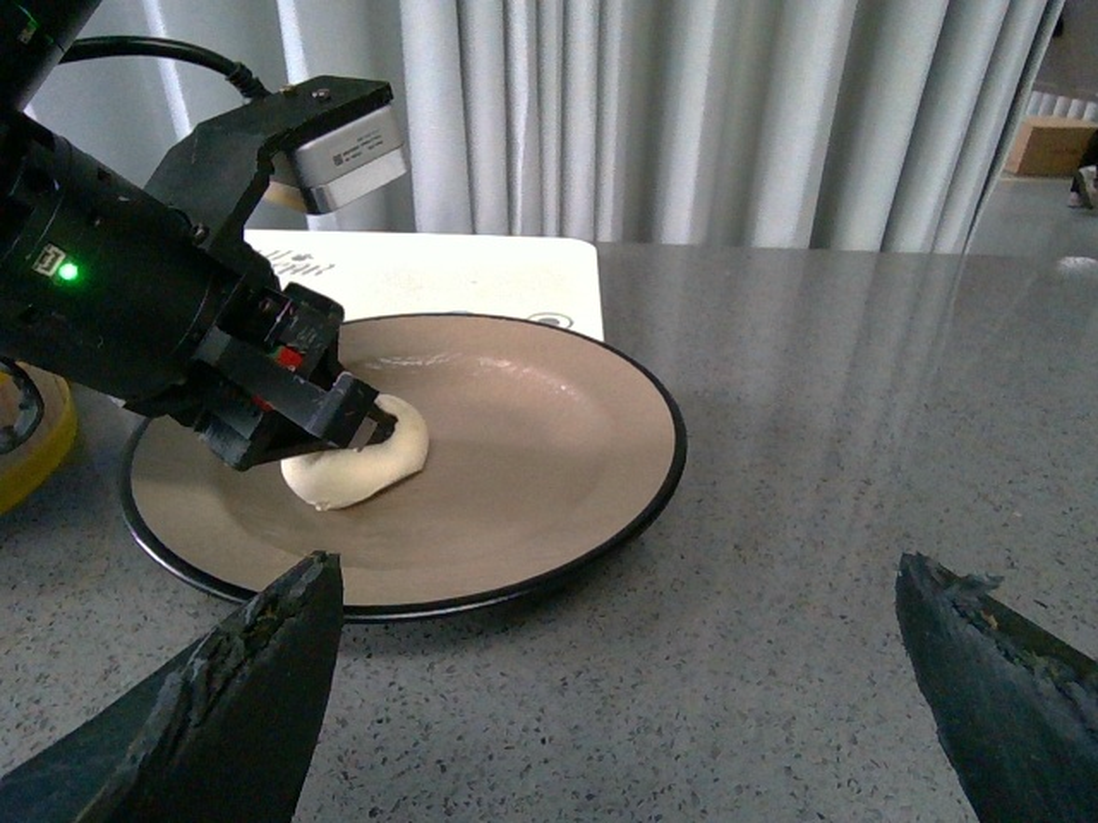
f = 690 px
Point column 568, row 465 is 2.5 cm above the table.
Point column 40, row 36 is 19.0 cm above the table.
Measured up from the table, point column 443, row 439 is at 1.9 cm.
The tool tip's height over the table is 12.6 cm.
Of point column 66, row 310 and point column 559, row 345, point column 559, row 345 is lower.
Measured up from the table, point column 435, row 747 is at 0.0 cm.
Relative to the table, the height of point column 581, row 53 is 17.3 cm.
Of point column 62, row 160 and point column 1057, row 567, point column 62, row 160 is higher.
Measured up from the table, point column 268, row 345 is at 9.9 cm.
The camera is 19.6 cm above the table.
